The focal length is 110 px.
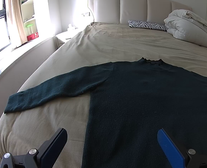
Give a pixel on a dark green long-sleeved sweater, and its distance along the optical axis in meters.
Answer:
(147, 108), 0.229 meters

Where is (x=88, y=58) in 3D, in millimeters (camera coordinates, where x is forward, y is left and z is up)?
(482, 68, 119)

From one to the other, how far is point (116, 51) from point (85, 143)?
459 mm

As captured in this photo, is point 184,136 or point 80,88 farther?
point 80,88

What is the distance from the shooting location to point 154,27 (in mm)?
1240

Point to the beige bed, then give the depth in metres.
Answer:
[121,44], 0.619 metres

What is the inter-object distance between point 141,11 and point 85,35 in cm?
111.8

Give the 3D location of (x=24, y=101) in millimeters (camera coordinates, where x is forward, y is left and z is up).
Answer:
(275, 251, -47)

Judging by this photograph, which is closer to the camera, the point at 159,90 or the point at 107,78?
the point at 159,90

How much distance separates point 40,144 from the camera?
0.17 meters

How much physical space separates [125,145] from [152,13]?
5.978ft

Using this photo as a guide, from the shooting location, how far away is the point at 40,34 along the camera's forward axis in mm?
1565

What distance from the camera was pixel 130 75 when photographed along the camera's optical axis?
32.7cm

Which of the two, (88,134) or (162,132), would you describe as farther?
(88,134)

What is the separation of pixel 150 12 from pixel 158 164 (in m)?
1.84

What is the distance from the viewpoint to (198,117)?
0.603 ft

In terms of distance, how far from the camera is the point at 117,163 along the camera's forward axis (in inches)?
5.66

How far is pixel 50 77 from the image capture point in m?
0.37

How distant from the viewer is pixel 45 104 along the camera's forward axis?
26.5 cm
